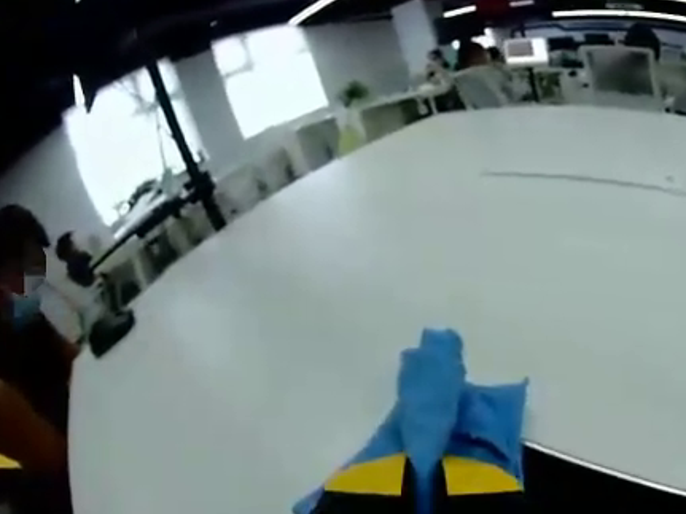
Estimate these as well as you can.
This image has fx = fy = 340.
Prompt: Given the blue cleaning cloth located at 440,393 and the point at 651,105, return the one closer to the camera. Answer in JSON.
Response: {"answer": "blue cleaning cloth located at 440,393"}

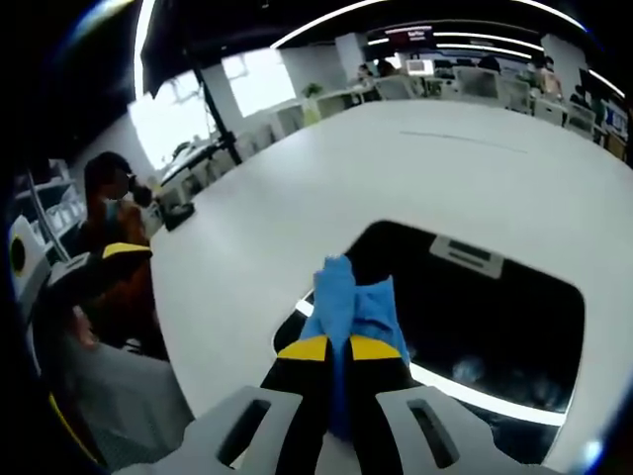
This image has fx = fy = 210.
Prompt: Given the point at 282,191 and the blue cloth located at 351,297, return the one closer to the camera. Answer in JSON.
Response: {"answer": "blue cloth located at 351,297"}

